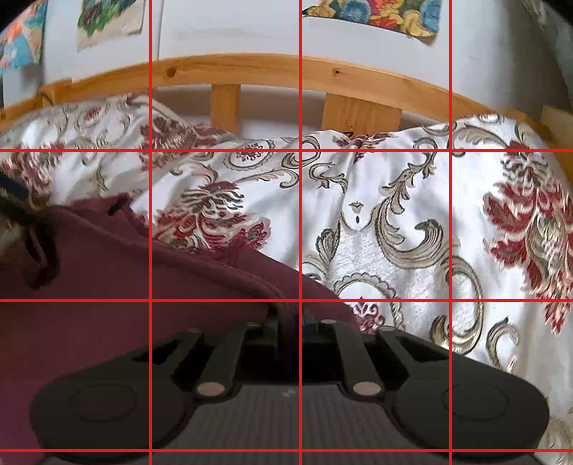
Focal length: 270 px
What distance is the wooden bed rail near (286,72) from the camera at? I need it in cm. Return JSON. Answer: {"estimate_cm": 33.3}
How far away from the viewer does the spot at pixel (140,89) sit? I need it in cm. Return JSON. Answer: {"estimate_cm": 37.7}
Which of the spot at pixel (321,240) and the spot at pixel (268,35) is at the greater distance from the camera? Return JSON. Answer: {"estimate": "spot at pixel (268,35)"}
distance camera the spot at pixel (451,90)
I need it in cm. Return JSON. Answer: {"estimate_cm": 33.8}
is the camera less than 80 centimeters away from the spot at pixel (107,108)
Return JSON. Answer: {"estimate": true}
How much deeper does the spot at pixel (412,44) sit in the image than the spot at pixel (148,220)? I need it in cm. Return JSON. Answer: {"estimate_cm": 6.3}
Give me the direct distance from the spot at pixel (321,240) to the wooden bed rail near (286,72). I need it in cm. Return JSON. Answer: {"estimate_cm": 28.6}
